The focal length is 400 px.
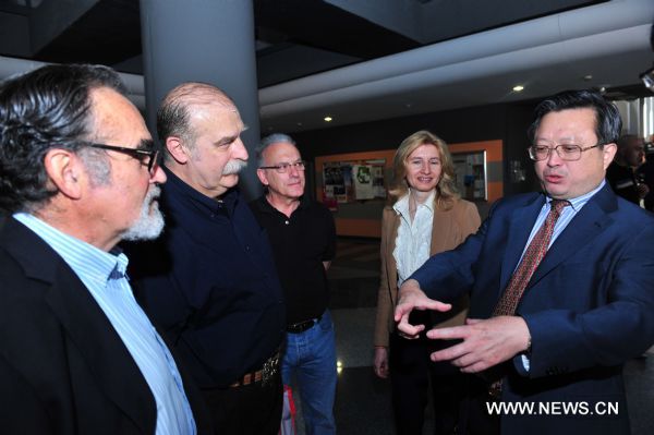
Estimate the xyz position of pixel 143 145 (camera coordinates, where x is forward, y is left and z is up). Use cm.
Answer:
(98, 45, 18)

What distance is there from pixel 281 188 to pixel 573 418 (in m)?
1.53

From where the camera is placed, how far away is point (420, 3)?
5.25 metres

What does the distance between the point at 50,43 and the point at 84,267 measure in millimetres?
5307

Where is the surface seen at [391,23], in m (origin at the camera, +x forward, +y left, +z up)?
(4.73, -0.77, 2.32)

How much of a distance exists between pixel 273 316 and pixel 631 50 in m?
4.83

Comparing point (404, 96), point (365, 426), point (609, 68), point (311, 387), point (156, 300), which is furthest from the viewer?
point (404, 96)

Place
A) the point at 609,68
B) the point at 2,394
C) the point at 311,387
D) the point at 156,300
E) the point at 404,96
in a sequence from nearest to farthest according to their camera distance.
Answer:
the point at 2,394 → the point at 156,300 → the point at 311,387 → the point at 609,68 → the point at 404,96

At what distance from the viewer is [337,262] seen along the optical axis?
8016 mm

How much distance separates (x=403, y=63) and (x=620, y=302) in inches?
200

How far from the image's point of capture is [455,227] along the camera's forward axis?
2189 millimetres

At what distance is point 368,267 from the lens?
7387 millimetres

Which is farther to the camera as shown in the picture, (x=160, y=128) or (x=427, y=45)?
(x=427, y=45)

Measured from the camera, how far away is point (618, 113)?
1.30 metres

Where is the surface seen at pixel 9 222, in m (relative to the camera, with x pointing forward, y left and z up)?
(0.81, 0.64, -0.01)

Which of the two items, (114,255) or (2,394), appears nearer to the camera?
(2,394)

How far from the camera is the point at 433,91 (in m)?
6.02

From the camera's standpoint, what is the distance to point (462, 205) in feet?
7.43

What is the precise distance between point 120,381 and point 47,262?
276 millimetres

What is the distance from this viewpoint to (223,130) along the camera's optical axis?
1471 mm

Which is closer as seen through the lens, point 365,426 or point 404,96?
point 365,426

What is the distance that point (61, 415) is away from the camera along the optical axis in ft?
2.27

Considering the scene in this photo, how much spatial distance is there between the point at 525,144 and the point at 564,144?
8.07m
